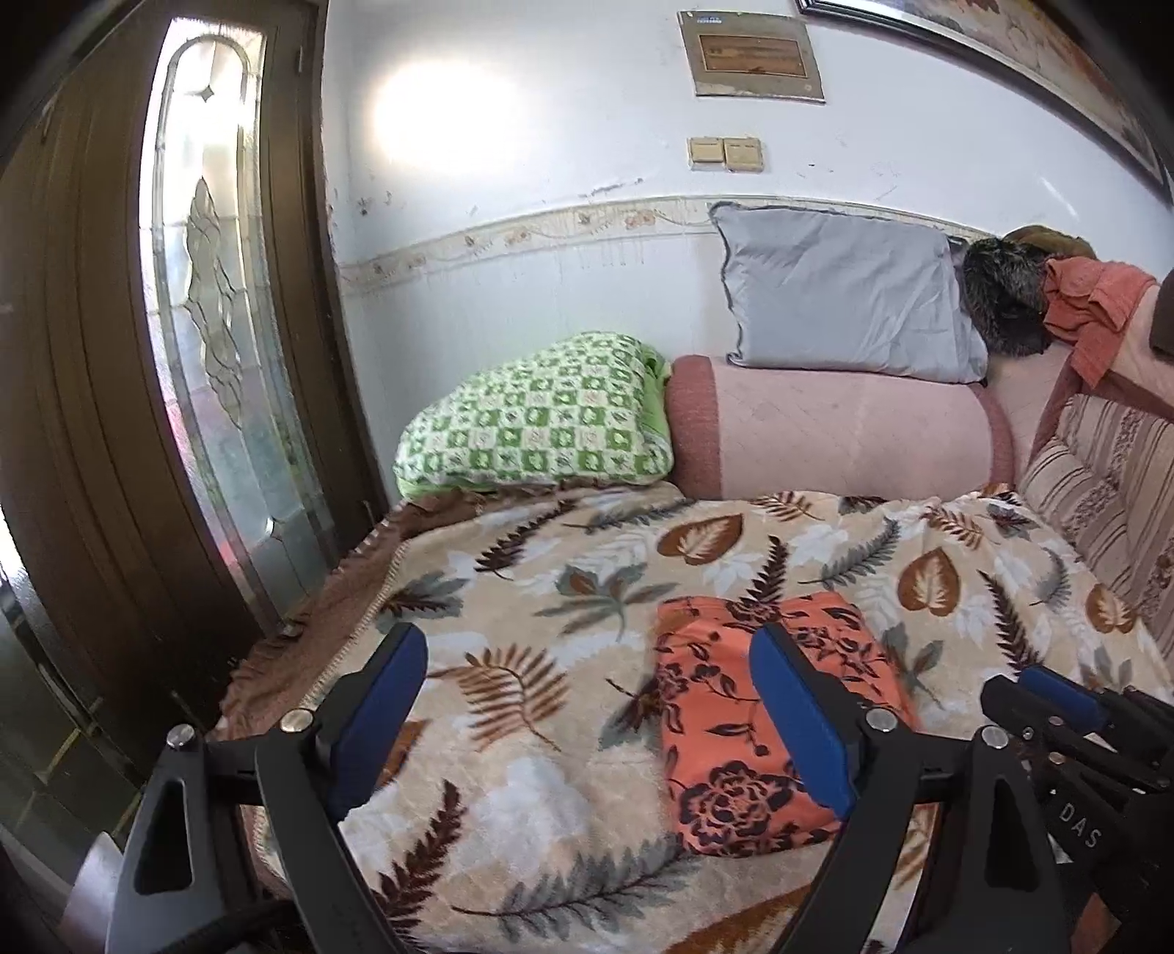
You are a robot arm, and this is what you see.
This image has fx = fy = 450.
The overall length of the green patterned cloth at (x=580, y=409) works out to 50 cm.
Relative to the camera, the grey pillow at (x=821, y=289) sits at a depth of 76 cm.
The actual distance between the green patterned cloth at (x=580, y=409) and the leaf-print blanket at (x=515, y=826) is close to 64 cm.
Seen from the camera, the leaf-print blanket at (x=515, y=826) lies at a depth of 29 cm.
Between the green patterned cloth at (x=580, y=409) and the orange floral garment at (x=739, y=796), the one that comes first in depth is the orange floral garment.
